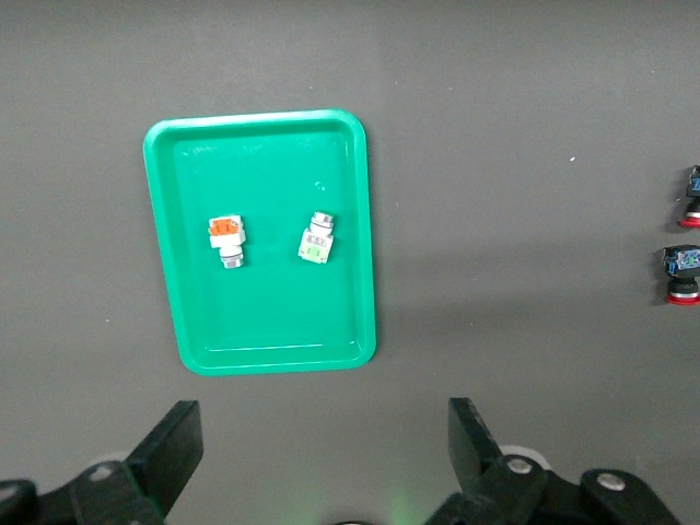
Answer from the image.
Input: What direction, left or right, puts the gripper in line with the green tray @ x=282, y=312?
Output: Left
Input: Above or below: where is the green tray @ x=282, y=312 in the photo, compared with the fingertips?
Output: Above
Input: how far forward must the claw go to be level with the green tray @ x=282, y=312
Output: 0.414 meters
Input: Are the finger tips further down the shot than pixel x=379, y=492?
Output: No
